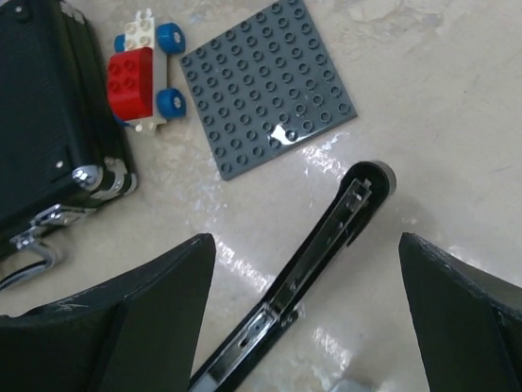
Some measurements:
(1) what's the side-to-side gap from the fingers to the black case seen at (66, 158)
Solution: Should be 19.6 centimeters left.
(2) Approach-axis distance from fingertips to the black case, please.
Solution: 13.2 centimeters in the pointing direction.
